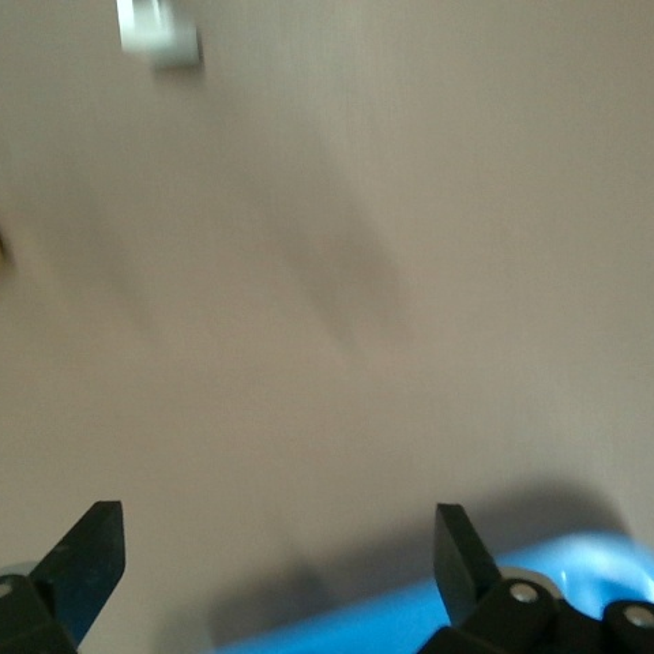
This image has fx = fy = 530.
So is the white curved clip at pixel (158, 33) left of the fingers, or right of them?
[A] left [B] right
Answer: A
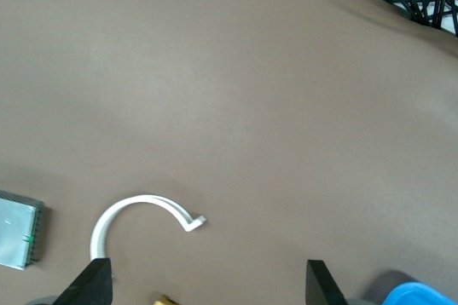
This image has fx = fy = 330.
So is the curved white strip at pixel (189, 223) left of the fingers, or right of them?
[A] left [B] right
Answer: A
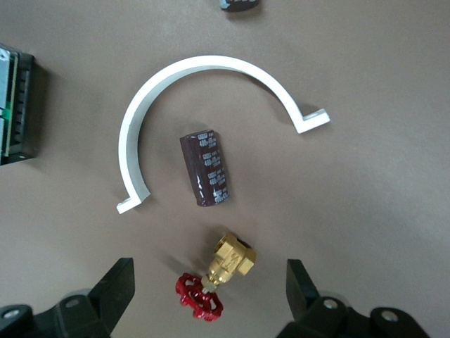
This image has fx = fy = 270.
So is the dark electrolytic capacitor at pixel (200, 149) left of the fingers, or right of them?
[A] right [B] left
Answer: B
